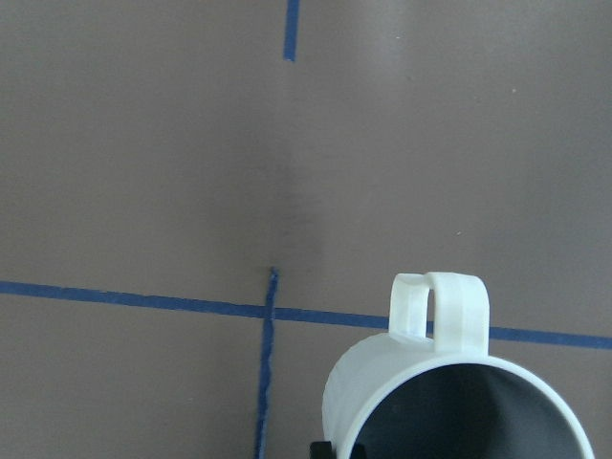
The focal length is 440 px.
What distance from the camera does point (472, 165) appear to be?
1.142 feet

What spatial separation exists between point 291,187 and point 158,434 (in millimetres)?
216

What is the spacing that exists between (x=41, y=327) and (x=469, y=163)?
35.5 centimetres

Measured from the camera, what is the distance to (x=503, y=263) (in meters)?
0.348

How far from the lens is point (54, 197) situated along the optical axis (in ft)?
1.126

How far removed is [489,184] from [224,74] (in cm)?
22.4

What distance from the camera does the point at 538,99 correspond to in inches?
13.75

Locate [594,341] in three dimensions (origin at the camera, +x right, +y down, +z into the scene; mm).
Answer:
(226, 86, 348)

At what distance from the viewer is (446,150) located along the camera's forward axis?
34.8 cm

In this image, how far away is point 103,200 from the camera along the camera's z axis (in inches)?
13.54

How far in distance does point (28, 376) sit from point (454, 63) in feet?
1.346

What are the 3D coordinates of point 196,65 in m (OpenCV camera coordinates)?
(-0.086, -0.130, 0.346)

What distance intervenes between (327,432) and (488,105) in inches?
11.19

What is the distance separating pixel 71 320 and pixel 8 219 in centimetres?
9.2

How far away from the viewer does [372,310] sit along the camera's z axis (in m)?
0.346

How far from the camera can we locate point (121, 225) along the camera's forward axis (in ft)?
1.128

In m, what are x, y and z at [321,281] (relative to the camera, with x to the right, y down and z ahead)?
(0.012, 0.038, 0.346)

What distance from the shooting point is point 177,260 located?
344 millimetres
